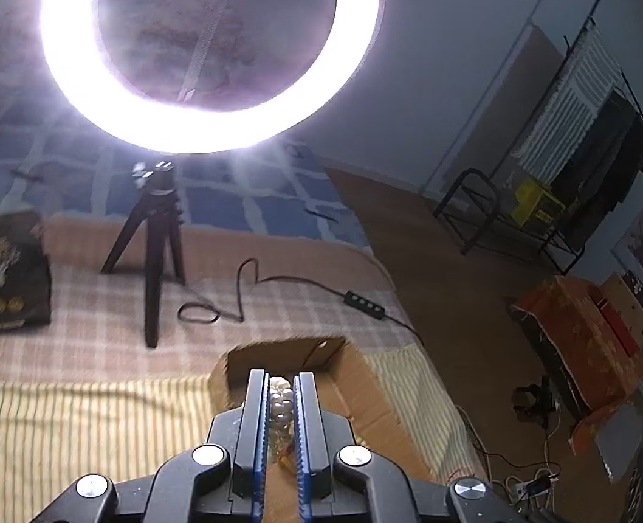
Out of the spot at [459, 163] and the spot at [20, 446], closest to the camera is the spot at [20, 446].
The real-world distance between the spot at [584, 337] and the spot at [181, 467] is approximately 1747 mm.
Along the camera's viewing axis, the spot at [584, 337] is 1320 mm out.
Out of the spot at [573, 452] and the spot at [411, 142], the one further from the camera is the spot at [411, 142].
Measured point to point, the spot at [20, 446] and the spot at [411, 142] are 2099 mm apart.
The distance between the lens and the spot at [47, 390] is 274 mm.
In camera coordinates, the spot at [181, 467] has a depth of 67 mm.
